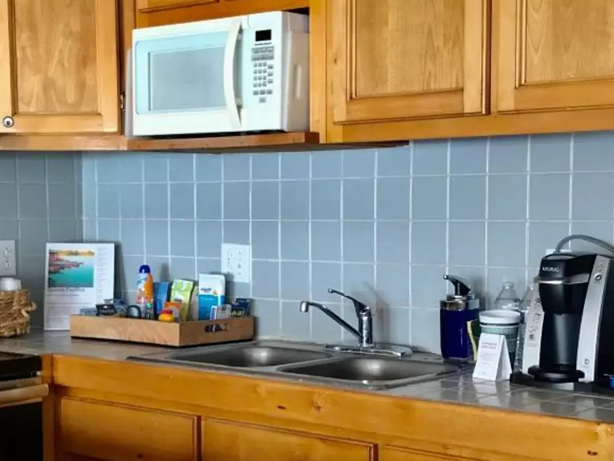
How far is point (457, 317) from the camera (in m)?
3.02
